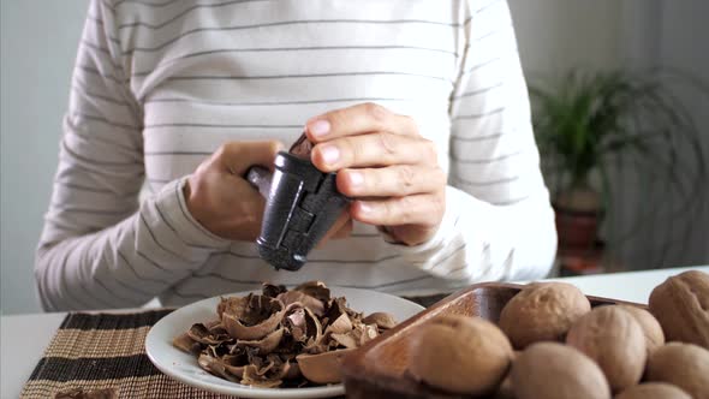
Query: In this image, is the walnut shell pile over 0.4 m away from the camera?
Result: yes
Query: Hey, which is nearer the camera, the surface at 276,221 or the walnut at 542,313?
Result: the walnut at 542,313
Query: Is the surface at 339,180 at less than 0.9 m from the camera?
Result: yes
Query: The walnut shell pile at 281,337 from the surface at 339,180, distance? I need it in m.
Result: roughly 0.10 m
